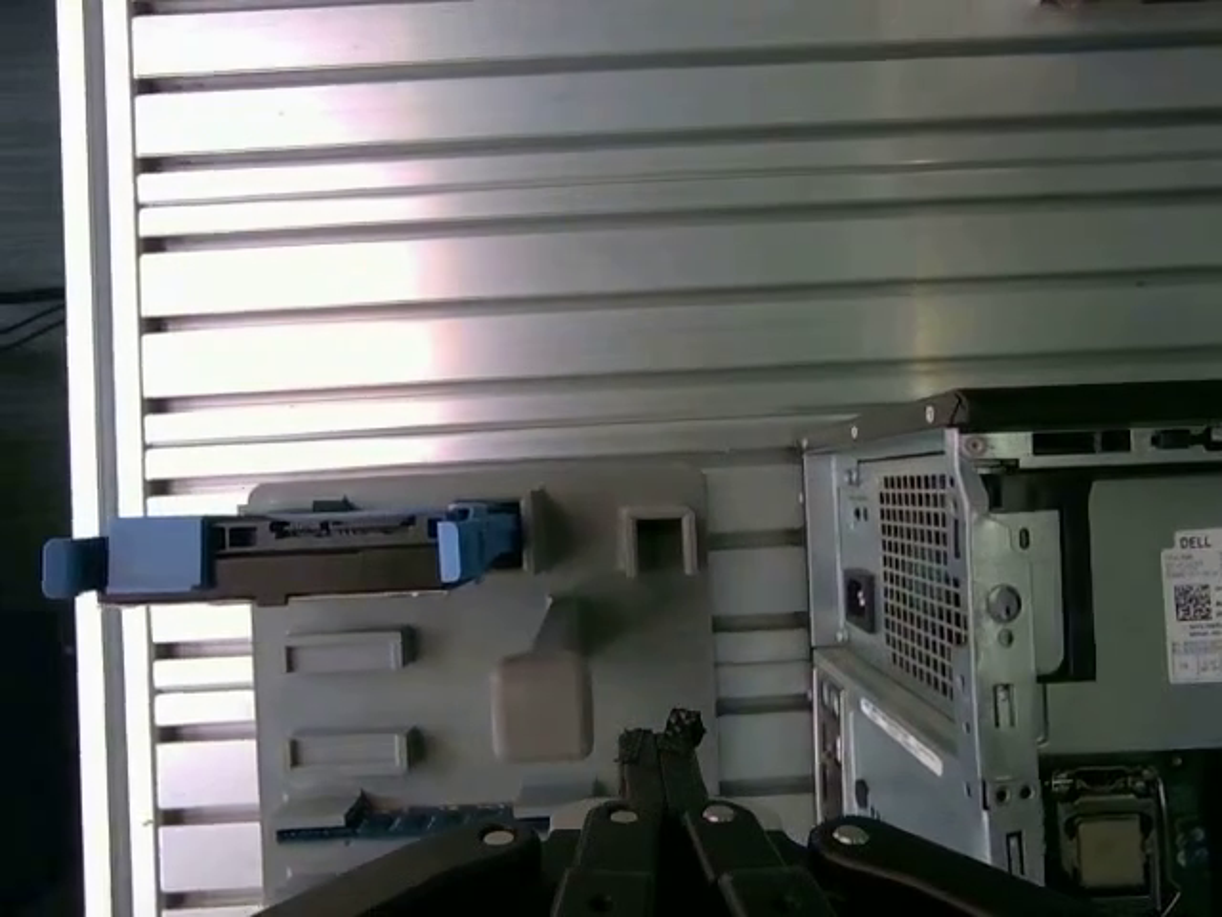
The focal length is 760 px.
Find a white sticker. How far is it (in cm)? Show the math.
Pixel: (1190, 568)
Edge pixels: (1191, 533), (1191, 682)
Apparent size = 682 - 533 = 149 px
Real size ~ 4.1 cm
Distance from the camera = focal length * real size / apparent size = 760 * 4.1 / 149 = 20.9 cm
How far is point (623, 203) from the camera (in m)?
0.368
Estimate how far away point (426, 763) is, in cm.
35.2
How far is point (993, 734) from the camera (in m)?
0.194
